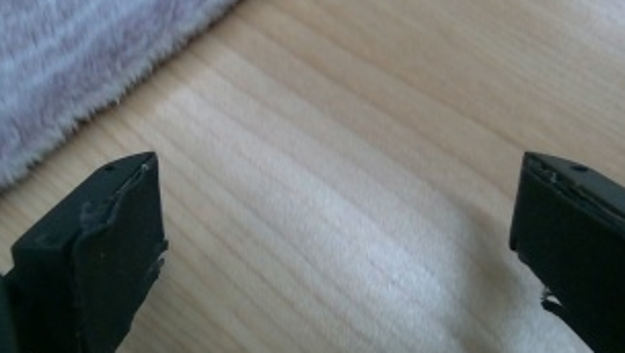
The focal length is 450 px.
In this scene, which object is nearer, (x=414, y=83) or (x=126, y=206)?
(x=126, y=206)

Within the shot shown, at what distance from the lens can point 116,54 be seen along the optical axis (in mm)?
125

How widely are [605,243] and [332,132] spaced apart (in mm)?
73

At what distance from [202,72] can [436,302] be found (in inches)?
3.65

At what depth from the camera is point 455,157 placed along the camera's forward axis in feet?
0.41

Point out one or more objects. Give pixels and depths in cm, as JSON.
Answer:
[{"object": "towel", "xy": [17, 27], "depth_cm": 12.9}]

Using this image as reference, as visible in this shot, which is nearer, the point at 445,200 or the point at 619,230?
the point at 619,230

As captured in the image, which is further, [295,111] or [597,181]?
[295,111]

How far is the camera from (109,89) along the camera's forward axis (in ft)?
0.42

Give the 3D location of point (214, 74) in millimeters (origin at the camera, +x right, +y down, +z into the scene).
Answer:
(-30, -31, 135)

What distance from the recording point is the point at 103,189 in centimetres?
7.6

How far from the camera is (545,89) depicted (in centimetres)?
13.1

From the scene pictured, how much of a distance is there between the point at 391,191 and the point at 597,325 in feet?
0.18

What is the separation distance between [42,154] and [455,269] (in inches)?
4.57

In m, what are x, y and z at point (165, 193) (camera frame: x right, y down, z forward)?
(-0.040, 0.005, 0.121)

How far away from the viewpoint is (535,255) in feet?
0.29

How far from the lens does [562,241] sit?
79 mm

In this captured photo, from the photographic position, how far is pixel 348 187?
0.12 metres
